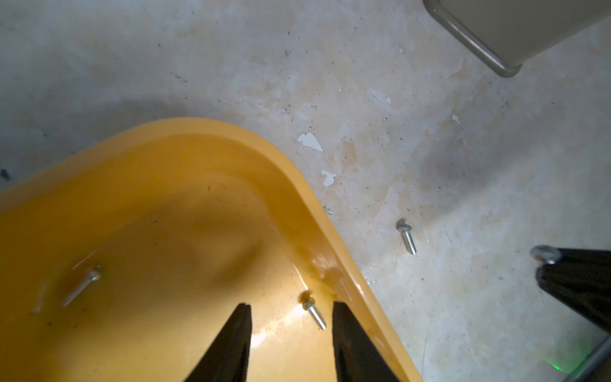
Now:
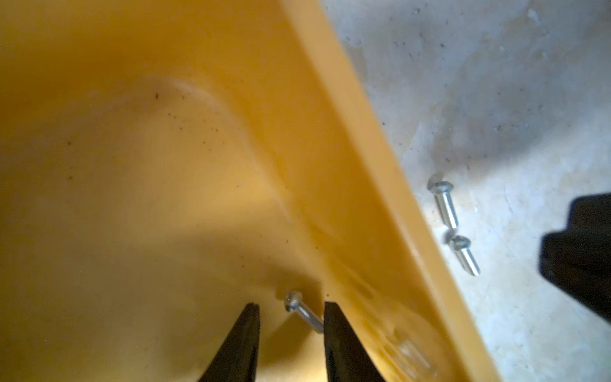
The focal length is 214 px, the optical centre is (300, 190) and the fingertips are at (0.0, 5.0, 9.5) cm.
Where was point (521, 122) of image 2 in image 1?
[453, 184]
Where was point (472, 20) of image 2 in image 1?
[418, 123]
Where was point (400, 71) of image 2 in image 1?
[376, 155]
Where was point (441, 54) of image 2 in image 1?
[401, 144]
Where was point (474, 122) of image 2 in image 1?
[423, 185]
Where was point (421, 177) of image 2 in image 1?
[392, 220]
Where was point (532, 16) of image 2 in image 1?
[455, 119]
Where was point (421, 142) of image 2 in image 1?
[391, 199]
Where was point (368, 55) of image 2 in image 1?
[357, 146]
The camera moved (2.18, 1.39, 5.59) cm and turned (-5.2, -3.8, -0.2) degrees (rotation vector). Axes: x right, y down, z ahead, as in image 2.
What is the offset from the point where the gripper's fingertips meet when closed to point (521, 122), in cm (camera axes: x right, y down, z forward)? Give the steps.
Same point in image 1: (453, 184)
Lens distortion: small
Without the rotation = (453, 184) rotated by (5.2, 3.8, 0.2) degrees = (477, 164)
Disparity in x = 477 − 521 = -44 px
Pixels from centre = 477 − 300 = 177 px
Depth = (focal length × move right − pixels from centre × move ahead) / disparity = (214 × 2.18 − 177 × 5.59) / (-44) = (466.52 − 989.43) / (-44) = -522.91 / (-44) = 11.9 cm
Right of the camera ≈ 12.4 cm
Down from the camera ≈ -3.5 cm
From the fingertips = (right, down, depth) − fingertips = (12.4, -3.5, 11.9) − (0.0, 5.0, 9.5) = (12.4, -8.5, 2.4) cm
Would closing now pinch that exact spot? no
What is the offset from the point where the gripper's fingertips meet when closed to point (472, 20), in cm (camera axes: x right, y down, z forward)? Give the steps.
Same point in image 1: (418, 123)
Lens distortion: small
Without the rotation = (418, 123) rotated by (5.2, 3.8, 0.2) degrees = (442, 98)
Disparity in y = 98 − 20 = 78 px
Pixels from centre = 98 − 190 = -92 px
Depth = (focal length × move down − pixels from centre × move ahead) / disparity = (214 × 1.39 − (-92) × 5.59) / 78 = (297.46 − (-514.28)) / 78 = 811.74 / 78 = 10.4 cm
Right of the camera ≈ 8.4 cm
Down from the camera ≈ -7.7 cm
From the fingertips = (right, down, depth) − fingertips = (8.4, -7.7, 10.4) − (0.0, 5.0, 9.5) = (8.4, -12.7, 0.9) cm
Would closing now pinch that exact spot? no
